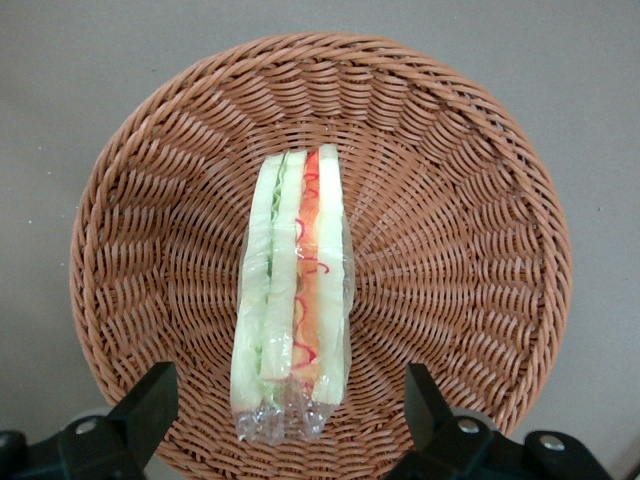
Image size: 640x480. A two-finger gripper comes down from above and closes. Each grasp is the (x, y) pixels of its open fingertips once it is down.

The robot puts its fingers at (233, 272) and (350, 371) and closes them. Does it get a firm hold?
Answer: No

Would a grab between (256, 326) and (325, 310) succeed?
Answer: No

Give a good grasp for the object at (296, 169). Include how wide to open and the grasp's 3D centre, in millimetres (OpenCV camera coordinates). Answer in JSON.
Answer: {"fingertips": [[220, 317], [364, 306]], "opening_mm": 68, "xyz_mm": [-14, 31, 180]}

